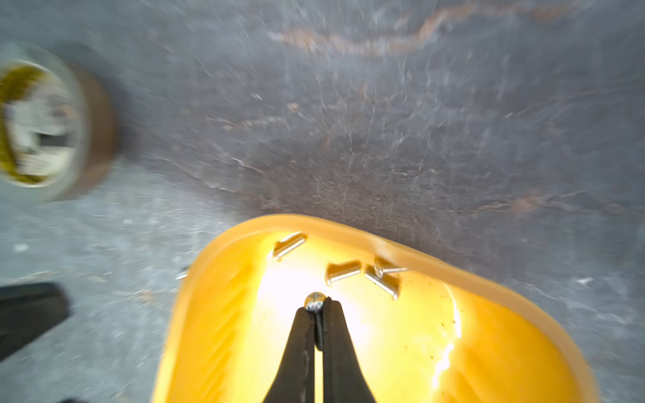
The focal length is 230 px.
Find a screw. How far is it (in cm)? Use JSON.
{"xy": [339, 272], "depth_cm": 15.1}
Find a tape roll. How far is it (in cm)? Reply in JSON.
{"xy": [57, 118], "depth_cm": 16.3}
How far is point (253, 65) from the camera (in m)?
0.152
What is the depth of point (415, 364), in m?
0.149
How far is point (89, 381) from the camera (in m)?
0.190
